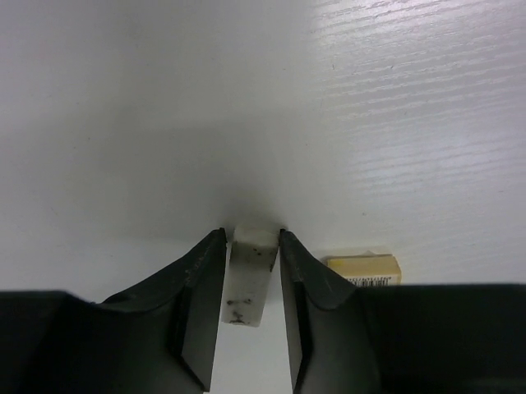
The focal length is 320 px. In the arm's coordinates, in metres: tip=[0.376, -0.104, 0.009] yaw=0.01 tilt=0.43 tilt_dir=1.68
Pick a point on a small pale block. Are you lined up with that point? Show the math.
Small pale block: pixel (251, 275)
Where the gripper would land: (251, 237)
Gap right in the picture ≈ 0.000 m
Gap up in the picture ≈ -0.016 m
Picture right, in the arm's axes = (cos(yaw), sin(yaw)) = (cos(0.01), sin(0.01)) = (1.000, 0.010)
Picture up, in the arm's axes = (-sin(yaw), cos(yaw)) = (-0.010, 1.000)
Move = gap right × picture right + gap up × picture up = 0.000 × (1.000, 0.010) + (-0.016) × (-0.010, 1.000) = (0.000, -0.016) m
Target = tip + move = (0.376, -0.104) + (0.000, -0.016) = (0.376, -0.120) m
Distance to move = √(0.000² + (-0.016)²) = 0.016 m
Lined up (within 0.02 m)? 0.016 < 0.02, so yes
